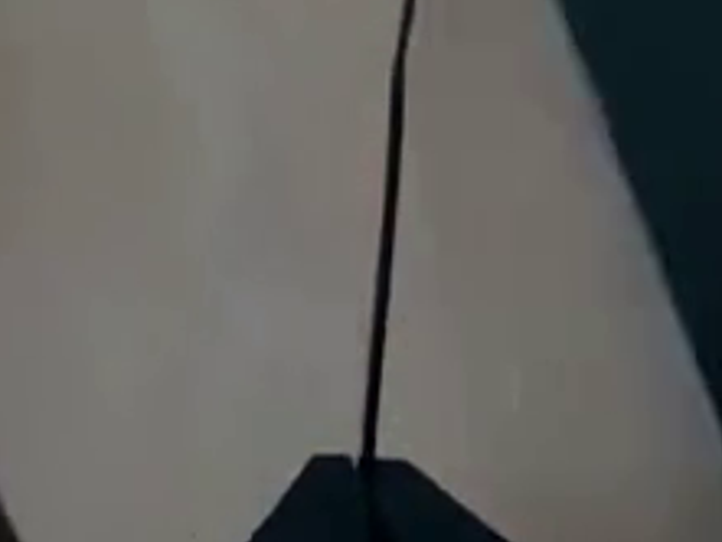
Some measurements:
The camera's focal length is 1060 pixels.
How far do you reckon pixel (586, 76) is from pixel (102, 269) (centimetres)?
8.4 cm
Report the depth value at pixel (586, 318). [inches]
Maybe 5.8 in.
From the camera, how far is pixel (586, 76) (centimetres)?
About 15.0 cm.
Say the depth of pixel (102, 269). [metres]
I'd estimate 0.179 m.
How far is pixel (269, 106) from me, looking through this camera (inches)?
Depth: 6.7 in.
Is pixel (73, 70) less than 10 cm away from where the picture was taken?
no
